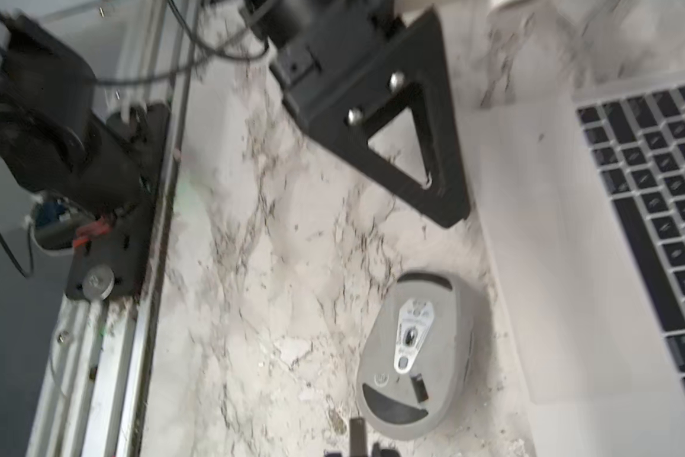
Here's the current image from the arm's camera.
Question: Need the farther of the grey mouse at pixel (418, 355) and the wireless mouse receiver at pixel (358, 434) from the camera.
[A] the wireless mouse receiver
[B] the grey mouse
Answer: B

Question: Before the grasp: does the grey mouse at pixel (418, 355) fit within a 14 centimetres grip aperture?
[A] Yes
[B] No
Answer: A

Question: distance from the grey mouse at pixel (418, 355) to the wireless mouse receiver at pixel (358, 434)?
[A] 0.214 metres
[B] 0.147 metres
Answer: B

